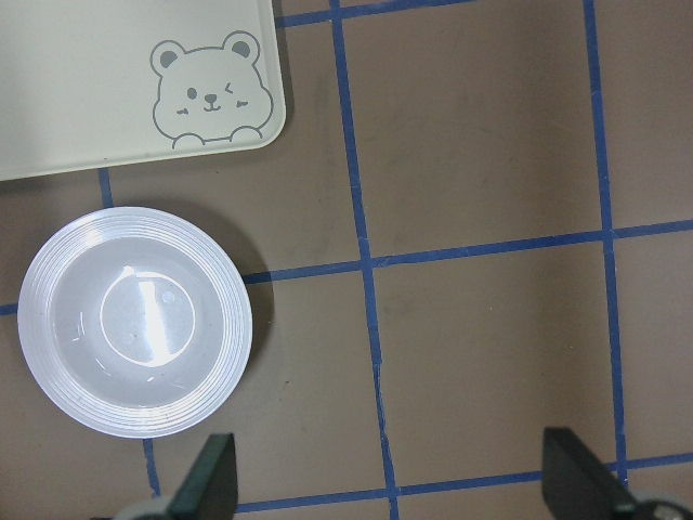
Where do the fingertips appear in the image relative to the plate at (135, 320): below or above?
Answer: below
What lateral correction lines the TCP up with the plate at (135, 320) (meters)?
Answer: left 0.224 m
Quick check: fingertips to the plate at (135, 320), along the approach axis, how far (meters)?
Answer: around 0.335 m
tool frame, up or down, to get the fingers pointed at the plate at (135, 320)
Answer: down
